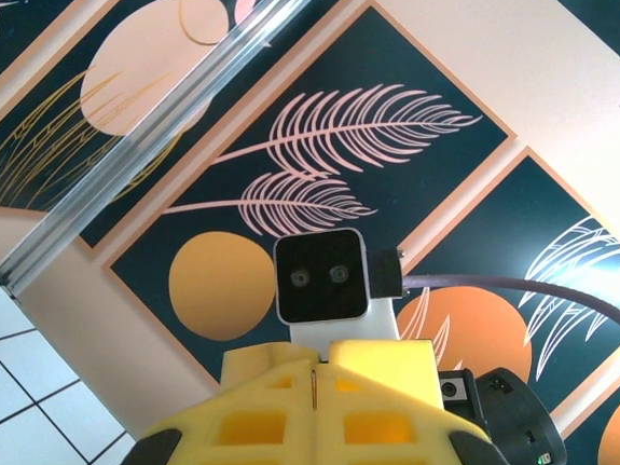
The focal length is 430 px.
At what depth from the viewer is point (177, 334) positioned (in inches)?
27.50

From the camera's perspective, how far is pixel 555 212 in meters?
0.670

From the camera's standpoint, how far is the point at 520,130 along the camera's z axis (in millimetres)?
675

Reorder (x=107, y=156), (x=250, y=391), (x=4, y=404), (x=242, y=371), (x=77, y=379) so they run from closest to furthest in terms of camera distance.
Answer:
(x=250, y=391) < (x=242, y=371) < (x=4, y=404) < (x=77, y=379) < (x=107, y=156)

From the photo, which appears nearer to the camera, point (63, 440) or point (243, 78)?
point (63, 440)

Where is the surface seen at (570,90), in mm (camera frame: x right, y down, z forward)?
(413, -225, 672)

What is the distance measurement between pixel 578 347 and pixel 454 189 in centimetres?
31.3

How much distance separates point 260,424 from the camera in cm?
7.2

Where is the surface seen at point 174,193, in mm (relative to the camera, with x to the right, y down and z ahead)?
(-225, -64, 702)

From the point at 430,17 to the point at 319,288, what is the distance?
2.128 ft

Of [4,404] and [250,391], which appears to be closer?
[250,391]

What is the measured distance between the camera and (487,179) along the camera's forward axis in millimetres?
676

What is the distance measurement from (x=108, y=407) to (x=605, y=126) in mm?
891

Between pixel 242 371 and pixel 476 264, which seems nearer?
pixel 242 371

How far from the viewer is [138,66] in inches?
22.22

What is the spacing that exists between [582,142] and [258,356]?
732 mm

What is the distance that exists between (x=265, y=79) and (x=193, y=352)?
0.463m

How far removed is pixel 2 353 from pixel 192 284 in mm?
267

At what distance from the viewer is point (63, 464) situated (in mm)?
486

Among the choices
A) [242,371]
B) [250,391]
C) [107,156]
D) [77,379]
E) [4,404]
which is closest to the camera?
[250,391]

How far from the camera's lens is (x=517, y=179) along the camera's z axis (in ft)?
2.211

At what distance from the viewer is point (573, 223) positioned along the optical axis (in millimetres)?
668

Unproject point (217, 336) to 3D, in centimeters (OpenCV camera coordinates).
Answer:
(-15.1, 16.9, 69.5)
